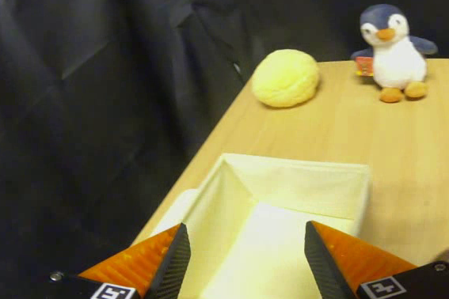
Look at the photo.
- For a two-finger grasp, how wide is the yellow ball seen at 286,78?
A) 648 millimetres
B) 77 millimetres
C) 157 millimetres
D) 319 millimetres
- C
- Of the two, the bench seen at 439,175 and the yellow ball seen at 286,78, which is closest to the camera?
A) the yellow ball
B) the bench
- B
